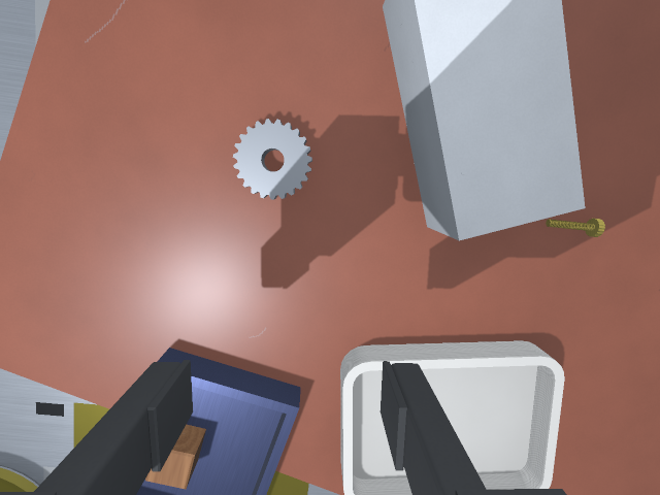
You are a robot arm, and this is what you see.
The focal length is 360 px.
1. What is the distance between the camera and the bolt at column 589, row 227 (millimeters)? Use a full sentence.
From where the picture was taken, the bolt at column 589, row 227 is about 184 mm away.
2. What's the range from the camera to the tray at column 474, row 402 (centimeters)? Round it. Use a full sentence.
Measured from the camera, the tray at column 474, row 402 is 20 cm away.
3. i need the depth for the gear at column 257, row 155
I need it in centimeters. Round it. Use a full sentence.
From the lens, the gear at column 257, row 155 is about 17 cm away.
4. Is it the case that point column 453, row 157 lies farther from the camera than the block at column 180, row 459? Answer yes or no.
No
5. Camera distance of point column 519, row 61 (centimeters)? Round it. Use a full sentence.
Looking through the camera, point column 519, row 61 is about 13 cm away.
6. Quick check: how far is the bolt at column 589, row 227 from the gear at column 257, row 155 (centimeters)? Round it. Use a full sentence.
The distance separating the bolt at column 589, row 227 and the gear at column 257, row 155 is roughly 17 cm.
